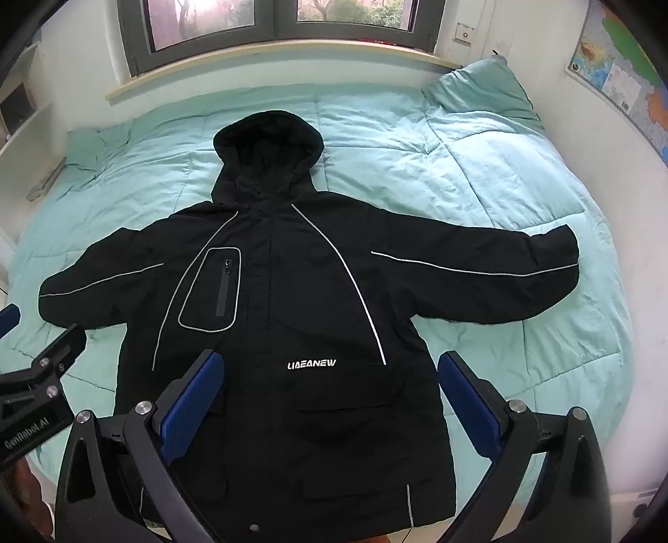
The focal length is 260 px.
* **lens-to-point at (x=185, y=133) distance:** 63.0 cm
* **the point at (x=250, y=84) depth from viewpoint:** 67.5 cm
* **lens-to-point at (x=348, y=212) distance:** 50.2 cm
* **depth order the point at (x=284, y=449) vs the point at (x=321, y=125) - farther:** The point at (x=321, y=125)
